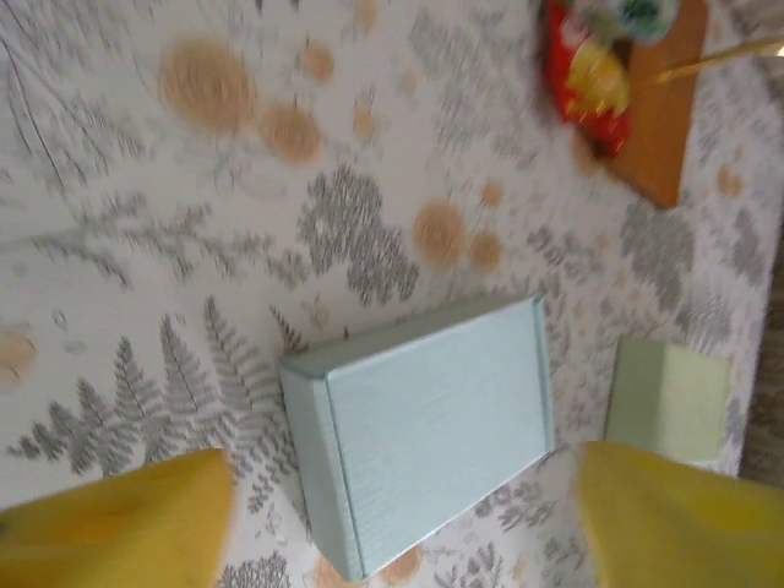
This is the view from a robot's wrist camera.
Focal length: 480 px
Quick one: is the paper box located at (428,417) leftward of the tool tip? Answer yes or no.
No
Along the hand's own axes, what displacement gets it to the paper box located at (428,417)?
Right 0.5 inches, then down 3.4 inches, then forward 4.6 inches
